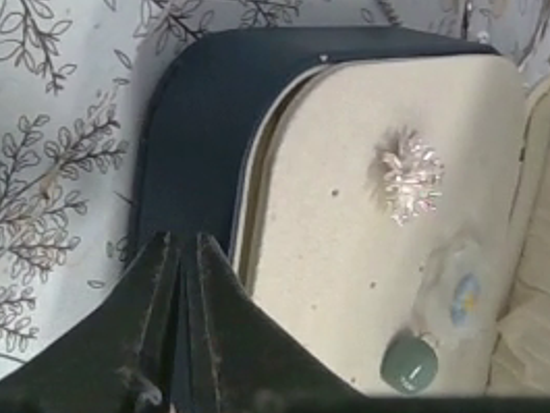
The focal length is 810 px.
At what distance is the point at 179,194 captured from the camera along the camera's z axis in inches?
6.24

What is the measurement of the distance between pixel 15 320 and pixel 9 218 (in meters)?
0.02

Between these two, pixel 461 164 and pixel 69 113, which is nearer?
pixel 69 113

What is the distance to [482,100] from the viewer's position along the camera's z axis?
201 mm

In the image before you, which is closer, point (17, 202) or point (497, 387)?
point (17, 202)

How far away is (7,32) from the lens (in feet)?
0.44

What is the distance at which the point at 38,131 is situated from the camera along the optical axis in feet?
0.48

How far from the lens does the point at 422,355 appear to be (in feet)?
0.69

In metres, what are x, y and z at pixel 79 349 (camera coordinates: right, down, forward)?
(-0.022, 0.016, 0.091)

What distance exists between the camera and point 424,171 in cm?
18.4

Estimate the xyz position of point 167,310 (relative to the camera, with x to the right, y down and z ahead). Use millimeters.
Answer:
(-15, 14, 109)

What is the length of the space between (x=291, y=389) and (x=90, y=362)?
22 mm

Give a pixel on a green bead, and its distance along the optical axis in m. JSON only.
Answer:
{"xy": [411, 362], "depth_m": 0.209}

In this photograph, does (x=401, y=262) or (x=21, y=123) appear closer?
(x=21, y=123)

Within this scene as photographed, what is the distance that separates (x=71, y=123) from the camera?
6.00 inches

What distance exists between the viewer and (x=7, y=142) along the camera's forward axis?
0.469 ft

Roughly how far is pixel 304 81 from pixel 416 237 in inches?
2.38

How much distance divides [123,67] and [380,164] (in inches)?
2.27
